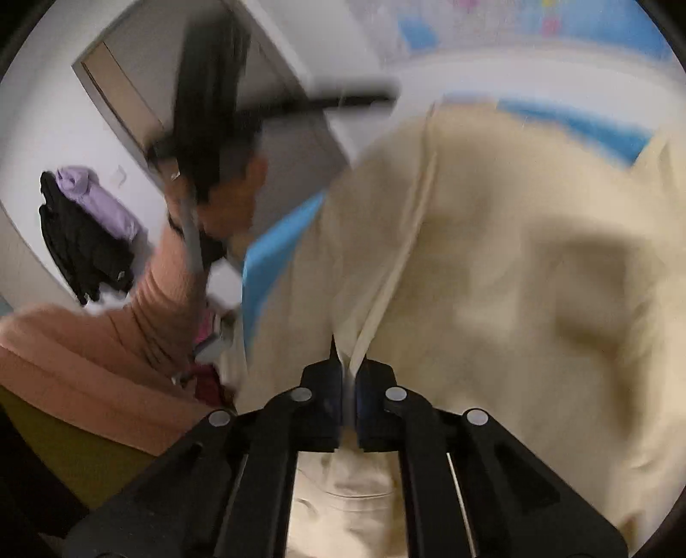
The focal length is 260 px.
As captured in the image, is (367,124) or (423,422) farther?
(367,124)

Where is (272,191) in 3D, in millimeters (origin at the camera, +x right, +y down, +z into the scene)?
(-372, -444, 1300)

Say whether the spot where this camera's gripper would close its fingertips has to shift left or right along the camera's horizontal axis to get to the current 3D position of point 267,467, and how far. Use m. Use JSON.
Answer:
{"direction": "left", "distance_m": 0.019}

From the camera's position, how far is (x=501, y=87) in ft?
0.999

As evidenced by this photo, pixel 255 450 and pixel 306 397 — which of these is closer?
pixel 255 450

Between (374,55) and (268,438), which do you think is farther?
(374,55)

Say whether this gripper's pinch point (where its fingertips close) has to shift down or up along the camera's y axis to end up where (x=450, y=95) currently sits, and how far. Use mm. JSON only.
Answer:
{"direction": "up", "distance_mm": 430}

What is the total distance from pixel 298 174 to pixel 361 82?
674mm

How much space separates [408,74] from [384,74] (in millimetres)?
112

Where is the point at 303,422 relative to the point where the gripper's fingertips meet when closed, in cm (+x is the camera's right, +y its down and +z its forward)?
(-1.3, 0.8, -5.7)

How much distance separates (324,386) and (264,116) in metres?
0.149

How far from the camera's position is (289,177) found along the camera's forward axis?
4.253 feet

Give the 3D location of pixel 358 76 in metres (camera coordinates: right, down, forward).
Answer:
(0.051, -0.669, 0.698)

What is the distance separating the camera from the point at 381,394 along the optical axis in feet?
0.265

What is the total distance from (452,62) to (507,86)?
0.430ft

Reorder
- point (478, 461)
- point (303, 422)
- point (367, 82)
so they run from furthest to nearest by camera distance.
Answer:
point (367, 82) > point (303, 422) > point (478, 461)

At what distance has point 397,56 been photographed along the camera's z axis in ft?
1.538

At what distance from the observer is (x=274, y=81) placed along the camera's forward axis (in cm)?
101.5

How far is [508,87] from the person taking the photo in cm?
29.1

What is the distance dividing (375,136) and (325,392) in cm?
109.3

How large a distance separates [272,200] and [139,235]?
77.2cm

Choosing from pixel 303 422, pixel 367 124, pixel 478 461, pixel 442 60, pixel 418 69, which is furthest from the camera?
pixel 367 124

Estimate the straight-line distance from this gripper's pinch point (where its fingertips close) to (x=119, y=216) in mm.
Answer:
1483

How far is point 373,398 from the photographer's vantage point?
8.0 centimetres

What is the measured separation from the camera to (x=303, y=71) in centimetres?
102.1

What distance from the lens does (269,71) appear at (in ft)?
3.204

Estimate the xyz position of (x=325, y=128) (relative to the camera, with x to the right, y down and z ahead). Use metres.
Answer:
(-0.093, -0.783, 1.239)
